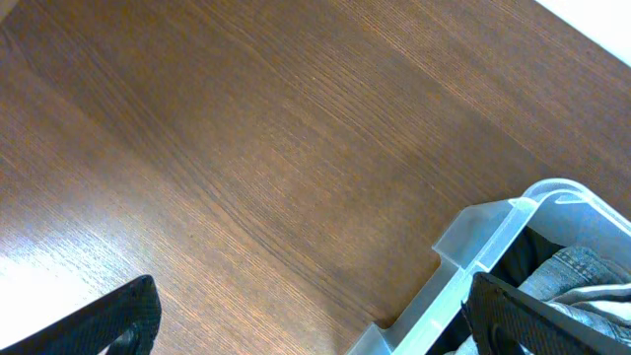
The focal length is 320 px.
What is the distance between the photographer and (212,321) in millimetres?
349

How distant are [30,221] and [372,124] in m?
0.402

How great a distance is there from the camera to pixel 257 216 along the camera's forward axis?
0.356 m

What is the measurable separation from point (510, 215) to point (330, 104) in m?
0.214

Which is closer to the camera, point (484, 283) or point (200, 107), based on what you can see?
point (484, 283)

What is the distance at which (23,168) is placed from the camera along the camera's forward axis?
36.3cm

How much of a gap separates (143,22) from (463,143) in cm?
39.8

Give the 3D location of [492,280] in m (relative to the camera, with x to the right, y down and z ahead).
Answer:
(0.047, 0.027, 0.085)

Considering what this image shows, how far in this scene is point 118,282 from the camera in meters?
0.353

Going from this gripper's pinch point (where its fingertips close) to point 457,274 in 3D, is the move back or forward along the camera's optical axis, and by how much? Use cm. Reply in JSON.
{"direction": "forward", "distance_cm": 13.8}

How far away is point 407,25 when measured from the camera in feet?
1.213

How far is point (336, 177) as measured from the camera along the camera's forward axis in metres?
0.358

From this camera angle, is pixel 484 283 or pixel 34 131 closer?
pixel 484 283

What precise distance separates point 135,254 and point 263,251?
0.144m

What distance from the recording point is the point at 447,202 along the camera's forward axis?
0.355 m

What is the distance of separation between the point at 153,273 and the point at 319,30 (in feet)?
1.097

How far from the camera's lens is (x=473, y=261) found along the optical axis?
8.94 inches

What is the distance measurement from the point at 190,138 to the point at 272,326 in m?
0.228

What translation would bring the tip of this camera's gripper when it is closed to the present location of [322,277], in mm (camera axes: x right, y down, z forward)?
(8, 75, 255)

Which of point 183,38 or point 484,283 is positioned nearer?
point 484,283

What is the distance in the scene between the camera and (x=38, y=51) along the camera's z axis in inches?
14.69

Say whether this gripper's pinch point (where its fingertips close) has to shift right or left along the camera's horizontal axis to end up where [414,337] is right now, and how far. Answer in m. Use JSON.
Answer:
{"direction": "right", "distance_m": 0.072}

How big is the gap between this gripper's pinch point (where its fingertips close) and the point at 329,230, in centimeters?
26.0

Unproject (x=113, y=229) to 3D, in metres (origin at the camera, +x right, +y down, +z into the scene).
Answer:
(-0.228, 0.057, 0.357)

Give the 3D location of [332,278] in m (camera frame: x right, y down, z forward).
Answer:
(0.018, 0.110, 0.350)
